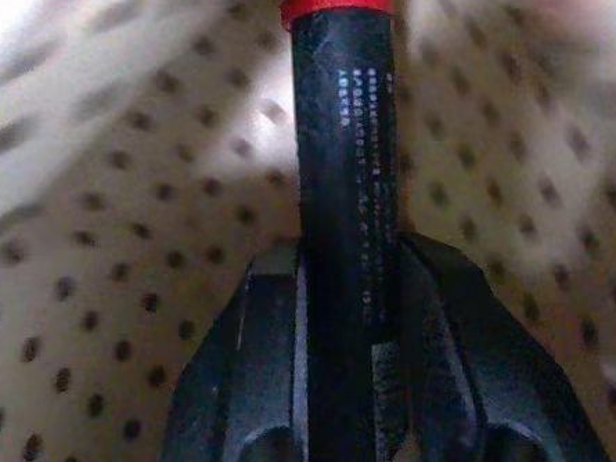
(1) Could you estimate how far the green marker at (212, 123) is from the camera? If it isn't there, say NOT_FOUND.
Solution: NOT_FOUND
